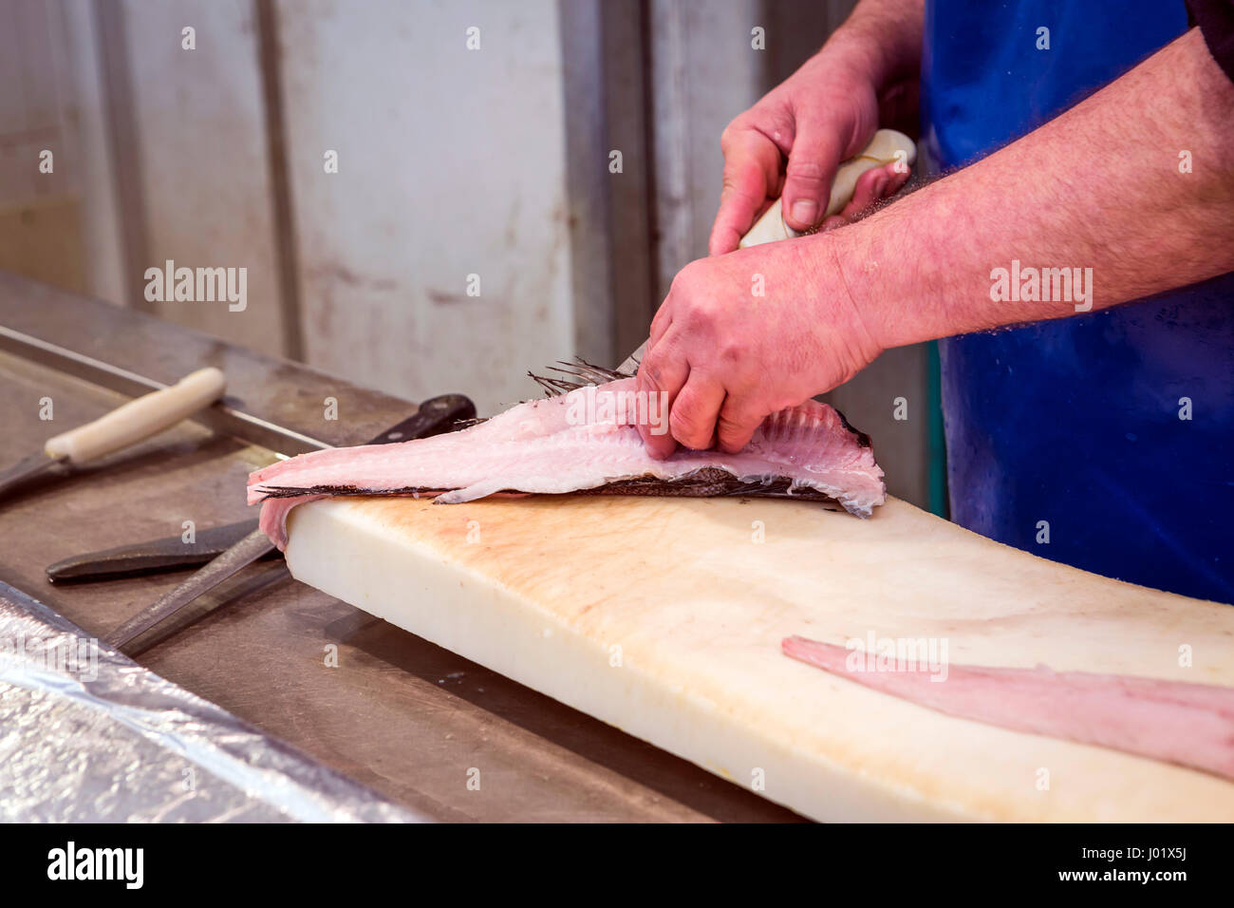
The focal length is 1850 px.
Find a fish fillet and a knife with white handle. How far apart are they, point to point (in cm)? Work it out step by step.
Fish fillet: pixel (584, 463), depth ≈ 97.5 cm
Knife with white handle: pixel (837, 201), depth ≈ 105.8 cm
Gap across the image ≈ 20.6 cm
Depth gap = 105.8 - 97.5 = 8.3 cm
Total distance = sqrt(gap across the image^2 + depth gap^2) = sqrt(20.6^2 + 8.3^2) = 22.2 cm
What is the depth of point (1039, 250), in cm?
86.3
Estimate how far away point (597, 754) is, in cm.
85.1
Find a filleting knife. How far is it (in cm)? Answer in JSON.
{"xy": [263, 546], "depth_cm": 98.8}
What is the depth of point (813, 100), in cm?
108.5
